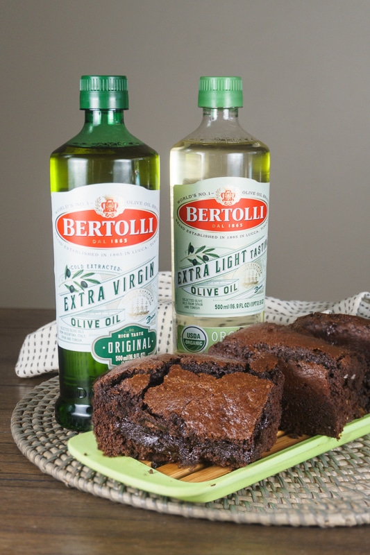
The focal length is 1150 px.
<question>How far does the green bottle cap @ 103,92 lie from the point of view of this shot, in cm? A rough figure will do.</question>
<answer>82 centimeters</answer>
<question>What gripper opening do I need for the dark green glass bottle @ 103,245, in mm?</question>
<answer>72 millimeters</answer>
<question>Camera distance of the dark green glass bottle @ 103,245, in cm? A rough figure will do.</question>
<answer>82 centimeters</answer>
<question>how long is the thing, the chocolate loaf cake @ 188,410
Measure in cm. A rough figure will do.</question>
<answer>12 centimeters</answer>
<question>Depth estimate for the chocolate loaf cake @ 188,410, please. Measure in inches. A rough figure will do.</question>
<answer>30 inches</answer>
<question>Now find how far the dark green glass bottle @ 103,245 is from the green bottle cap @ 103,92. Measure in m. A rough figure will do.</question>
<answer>0.11 meters</answer>
